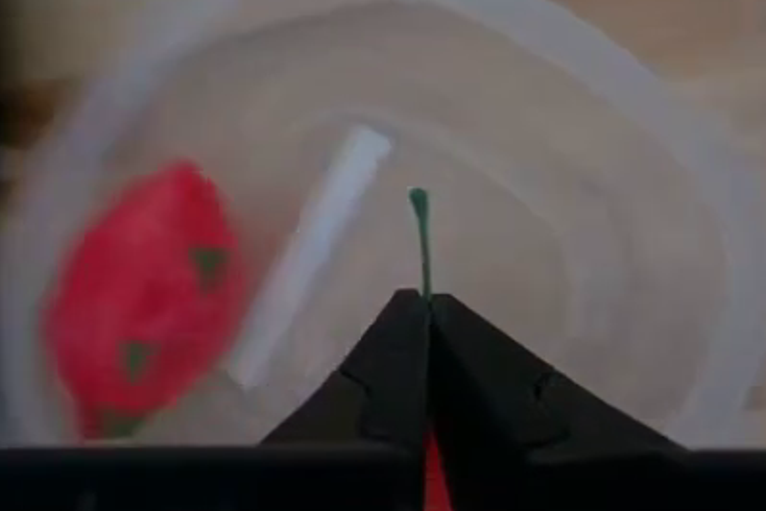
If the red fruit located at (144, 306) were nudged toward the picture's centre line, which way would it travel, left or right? Right
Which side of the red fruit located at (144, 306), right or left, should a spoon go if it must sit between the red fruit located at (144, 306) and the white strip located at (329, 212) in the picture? Right
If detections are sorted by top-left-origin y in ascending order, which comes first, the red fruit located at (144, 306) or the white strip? The white strip
